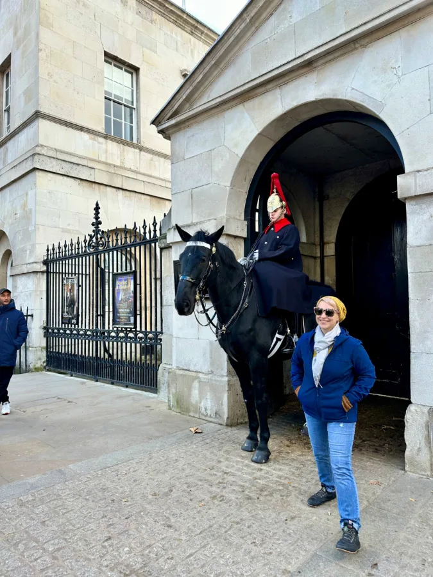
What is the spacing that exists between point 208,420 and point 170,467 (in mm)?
1678

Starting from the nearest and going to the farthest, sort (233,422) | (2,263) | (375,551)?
1. (375,551)
2. (233,422)
3. (2,263)

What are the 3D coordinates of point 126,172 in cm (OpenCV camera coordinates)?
(-294, -381, 1359)

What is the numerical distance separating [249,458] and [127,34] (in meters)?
14.3

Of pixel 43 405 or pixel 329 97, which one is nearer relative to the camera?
pixel 329 97

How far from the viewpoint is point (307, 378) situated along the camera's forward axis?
298cm

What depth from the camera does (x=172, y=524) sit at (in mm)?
3148

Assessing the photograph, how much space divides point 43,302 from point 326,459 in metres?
9.88

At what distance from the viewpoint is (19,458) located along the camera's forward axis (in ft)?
15.1

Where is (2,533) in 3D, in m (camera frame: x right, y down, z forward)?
(-1.57, 1.80, 3.04)

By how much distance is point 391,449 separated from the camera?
4.67 metres

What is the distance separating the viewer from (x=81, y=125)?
12.4 m

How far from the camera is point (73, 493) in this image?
3.69 meters

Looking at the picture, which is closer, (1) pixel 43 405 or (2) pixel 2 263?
(1) pixel 43 405

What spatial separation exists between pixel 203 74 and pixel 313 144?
2.16m

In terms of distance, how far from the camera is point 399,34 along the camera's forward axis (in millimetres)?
4273

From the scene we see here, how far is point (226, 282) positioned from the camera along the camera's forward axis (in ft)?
15.0

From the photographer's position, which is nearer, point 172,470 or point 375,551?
point 375,551

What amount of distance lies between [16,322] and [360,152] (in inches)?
250

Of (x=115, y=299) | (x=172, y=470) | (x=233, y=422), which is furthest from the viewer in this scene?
(x=115, y=299)

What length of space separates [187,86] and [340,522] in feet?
19.2

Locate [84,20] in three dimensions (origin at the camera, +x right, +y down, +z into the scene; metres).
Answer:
(-3.98, -8.09, 12.50)

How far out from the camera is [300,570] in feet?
8.41
